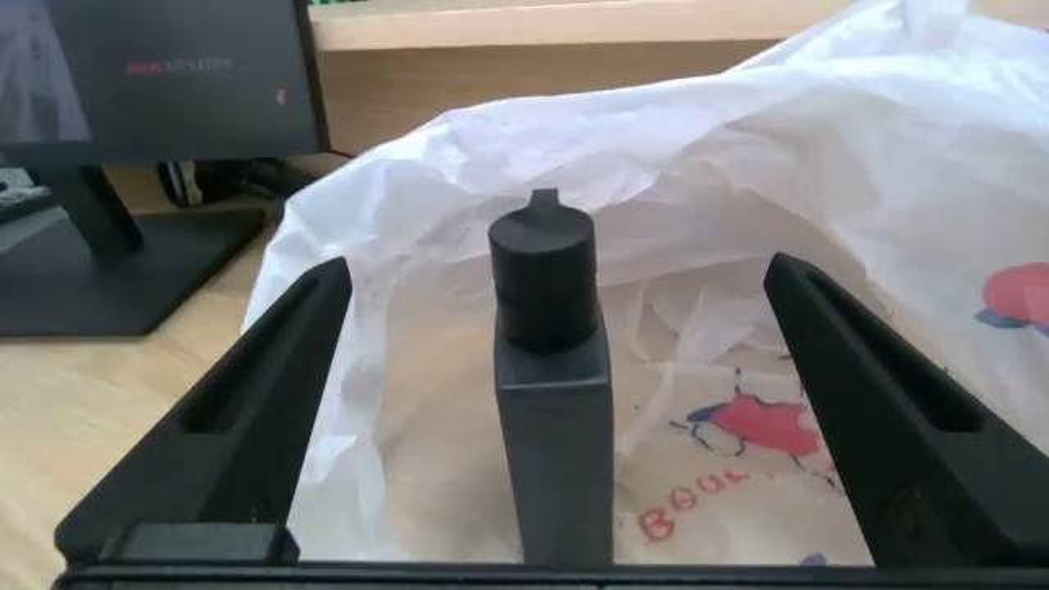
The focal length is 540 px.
### How much is the width of the black cap seen at (541, 236)? Roughly is fine. Reply in plain English.
The span of the black cap seen at (541, 236) from edge to edge is 28 millimetres.

### When you look at this picture and think about how far things are from the camera, which would you say is nearer, the black cap seen at (541, 236) or the bag seen at (849, 154)? Reply in plain English.
Of the black cap seen at (541, 236) and the bag seen at (849, 154), the one in front from the camera's view is the black cap.

### Estimate the actual length of the black cap seen at (541, 236). Roughly is fine. Reply in plain English.
The longest measurement of the black cap seen at (541, 236) is around 51 millimetres.

### How far away from the viewer does the dark bottle seen at (551, 338) sit? Roughly is fine. Reply in plain English.
Along the camera's viewing axis, the dark bottle seen at (551, 338) is 154 millimetres out.

### How far is the black cap seen at (541, 236) away from the dark bottle seen at (551, 338)? Roughly is fine. Reply in plain English.
As the crow flies, the black cap seen at (541, 236) to the dark bottle seen at (551, 338) is 29 millimetres.

